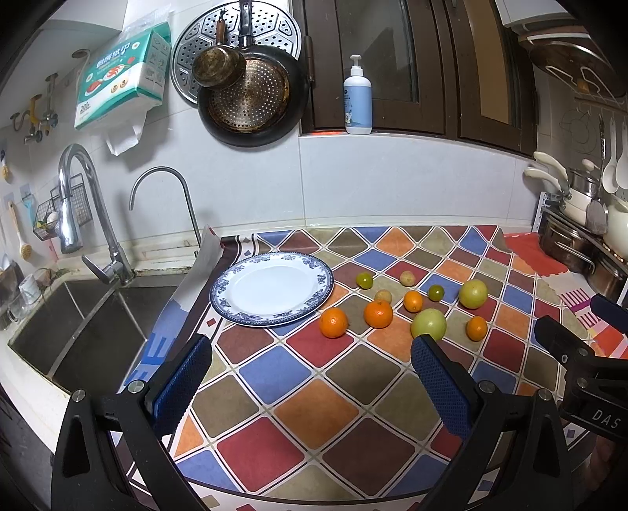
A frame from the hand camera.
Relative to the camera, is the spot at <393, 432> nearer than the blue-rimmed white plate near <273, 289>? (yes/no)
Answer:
yes
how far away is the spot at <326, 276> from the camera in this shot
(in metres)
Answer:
About 0.421 m.
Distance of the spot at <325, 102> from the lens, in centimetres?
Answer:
45.5 cm.
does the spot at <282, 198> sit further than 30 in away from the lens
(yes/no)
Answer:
no
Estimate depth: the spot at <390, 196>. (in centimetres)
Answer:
I'd estimate 50.7 cm.
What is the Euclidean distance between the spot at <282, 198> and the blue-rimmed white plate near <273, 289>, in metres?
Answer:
Roughly 0.212 m.
